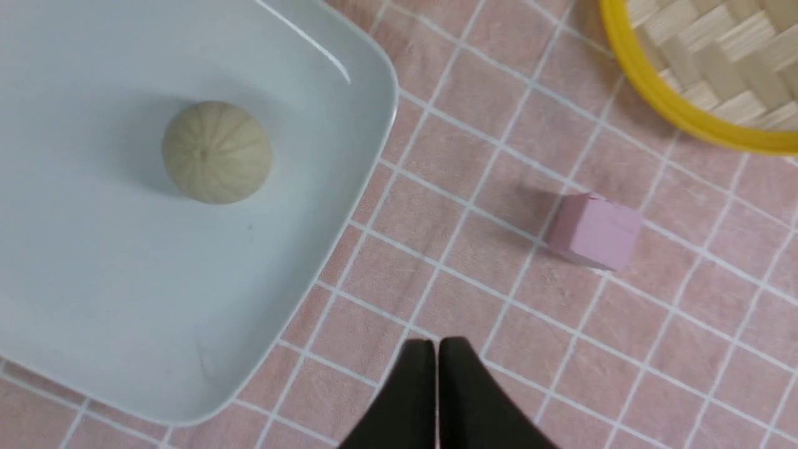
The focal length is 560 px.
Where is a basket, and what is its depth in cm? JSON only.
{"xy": [705, 50], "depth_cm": 33.6}
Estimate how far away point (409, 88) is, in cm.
32.4
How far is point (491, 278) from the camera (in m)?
0.34
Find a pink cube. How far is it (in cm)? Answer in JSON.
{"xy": [594, 232], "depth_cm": 30.7}
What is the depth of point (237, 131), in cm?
27.6
